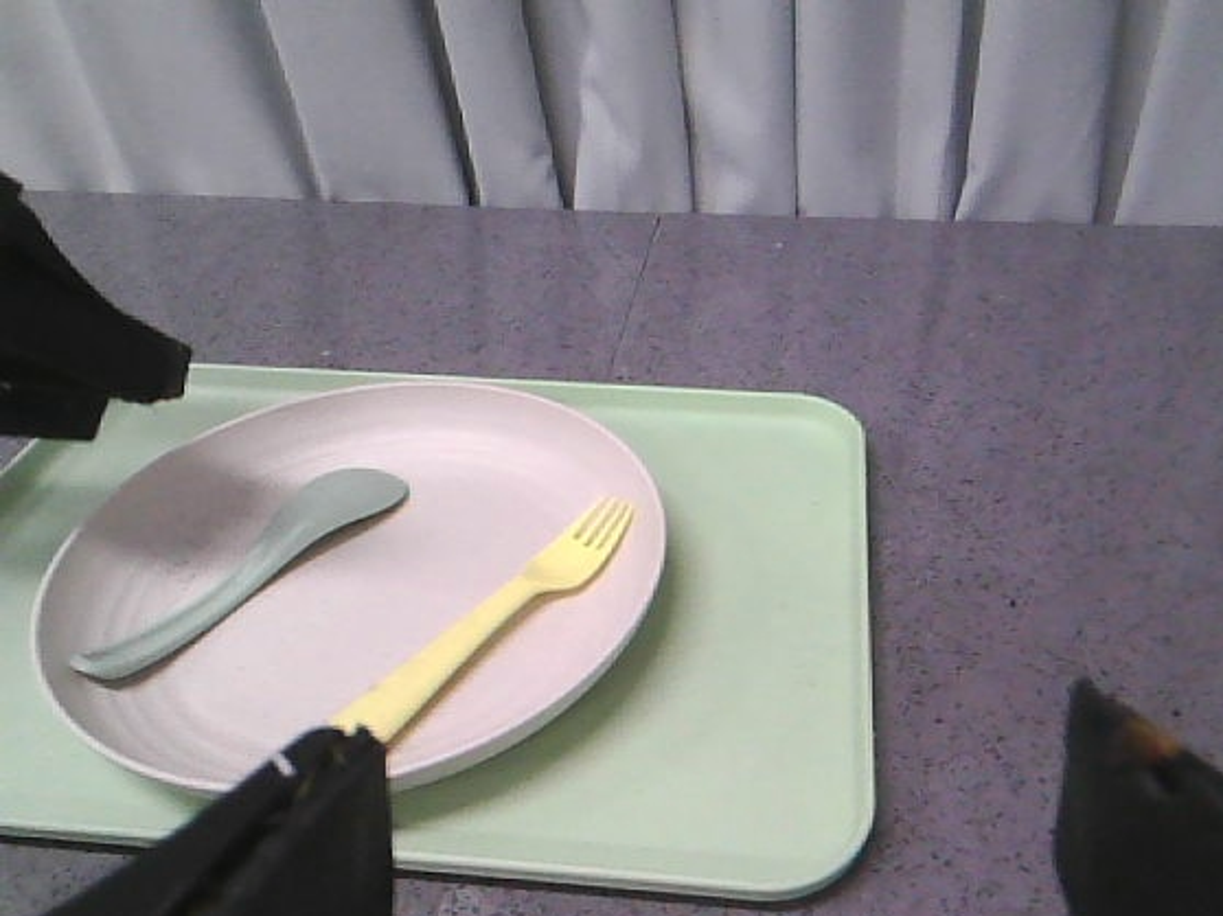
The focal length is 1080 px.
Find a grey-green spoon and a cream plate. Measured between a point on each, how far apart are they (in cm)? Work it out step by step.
Grey-green spoon: at (338, 498), depth: about 44.7 cm
Cream plate: at (498, 465), depth: about 47.8 cm
Difference across the image: about 6.2 cm
Depth difference = 47.8 - 44.7 = 3.1 cm
Total distance = sqrt(difference across the image^2 + depth difference^2) = sqrt(6.2^2 + 3.1^2) = 6.9 cm
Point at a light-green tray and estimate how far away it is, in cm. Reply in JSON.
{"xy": [709, 772], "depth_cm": 35.7}
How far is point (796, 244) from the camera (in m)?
0.680
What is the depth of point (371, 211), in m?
0.724
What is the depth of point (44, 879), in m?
0.332
